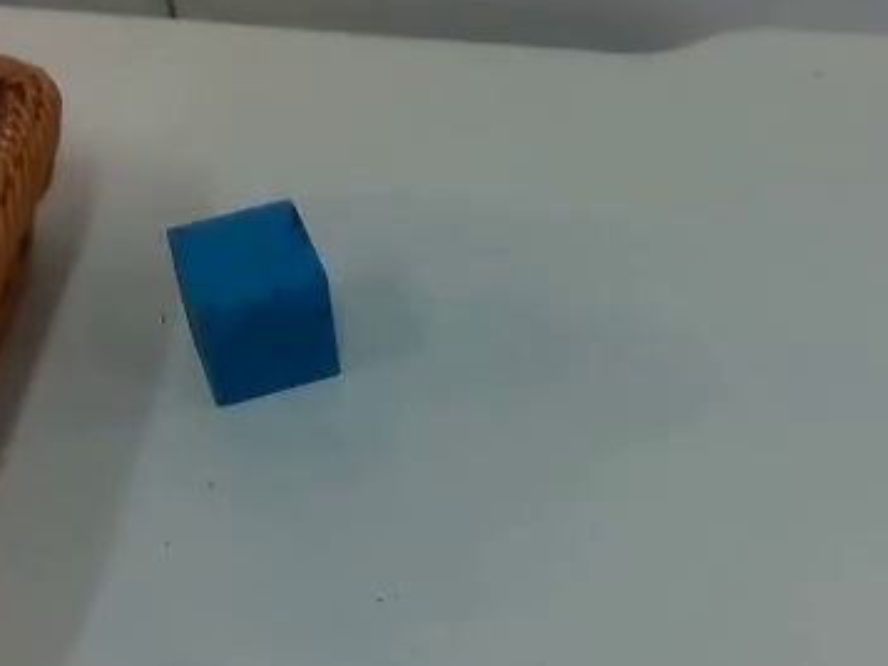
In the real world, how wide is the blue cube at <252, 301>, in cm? About 5.2 cm across.
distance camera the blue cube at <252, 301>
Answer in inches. Approximately 21.0 in.
